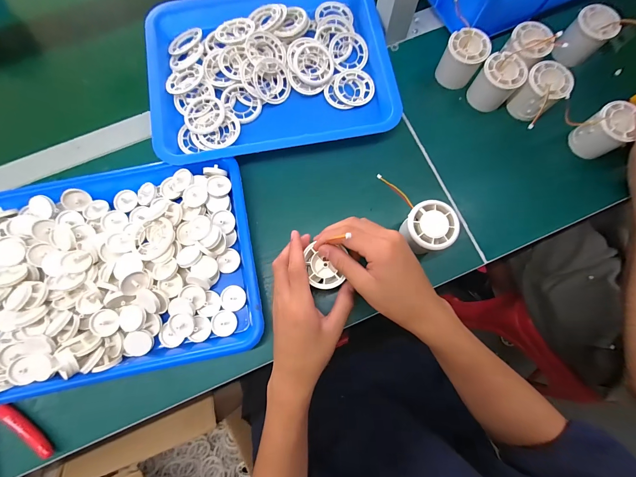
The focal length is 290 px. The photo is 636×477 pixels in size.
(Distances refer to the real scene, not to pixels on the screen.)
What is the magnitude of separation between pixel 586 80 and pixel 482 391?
52.7 centimetres

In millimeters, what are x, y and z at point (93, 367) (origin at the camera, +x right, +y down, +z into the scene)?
(-250, 144, 324)

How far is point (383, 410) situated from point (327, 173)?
351 mm

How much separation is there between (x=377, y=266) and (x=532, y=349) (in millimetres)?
629

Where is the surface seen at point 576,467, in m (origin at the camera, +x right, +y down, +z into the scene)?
(0.225, 0.200, 0.253)

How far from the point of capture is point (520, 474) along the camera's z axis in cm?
26.2

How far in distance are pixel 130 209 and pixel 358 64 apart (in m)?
0.382

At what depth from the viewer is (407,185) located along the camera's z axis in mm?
423

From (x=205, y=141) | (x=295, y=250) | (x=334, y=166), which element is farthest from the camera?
(x=334, y=166)

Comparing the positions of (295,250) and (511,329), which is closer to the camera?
(295,250)

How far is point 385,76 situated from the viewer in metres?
0.402

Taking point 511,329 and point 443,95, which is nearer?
point 443,95

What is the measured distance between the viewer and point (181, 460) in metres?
0.784

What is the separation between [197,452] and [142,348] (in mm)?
663

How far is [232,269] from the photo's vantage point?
372 millimetres

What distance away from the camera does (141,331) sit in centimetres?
34.1

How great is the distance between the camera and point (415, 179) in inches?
16.41

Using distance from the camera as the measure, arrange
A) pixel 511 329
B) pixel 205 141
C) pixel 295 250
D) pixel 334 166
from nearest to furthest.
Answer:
1. pixel 295 250
2. pixel 205 141
3. pixel 334 166
4. pixel 511 329

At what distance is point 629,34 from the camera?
419mm

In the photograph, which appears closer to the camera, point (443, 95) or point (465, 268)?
point (465, 268)

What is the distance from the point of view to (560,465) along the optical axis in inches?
10.25

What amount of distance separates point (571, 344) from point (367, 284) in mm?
517

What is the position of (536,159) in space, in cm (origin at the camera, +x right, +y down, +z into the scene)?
(33.6, -12.1, 44.6)
